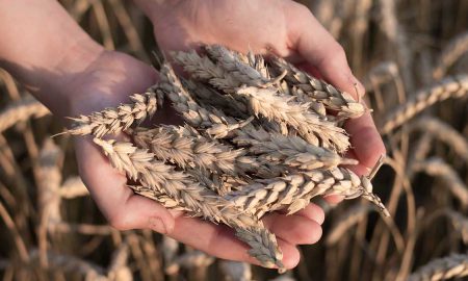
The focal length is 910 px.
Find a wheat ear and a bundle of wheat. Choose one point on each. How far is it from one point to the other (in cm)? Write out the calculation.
Wheat ear: at (191, 197), depth ~ 52.2 cm
Bundle of wheat: at (234, 143), depth ~ 54.7 cm
Gap in the image plane ~ 3.9 cm
Depth gap = 54.7 - 52.2 = 2.5 cm
Total distance = sqrt(gap in the image plane**2 + depth gap**2) = sqrt(3.9**2 + 2.5**2) = 4.6 cm
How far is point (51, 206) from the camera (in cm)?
64.3
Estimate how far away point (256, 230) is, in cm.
52.1
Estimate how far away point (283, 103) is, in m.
0.519
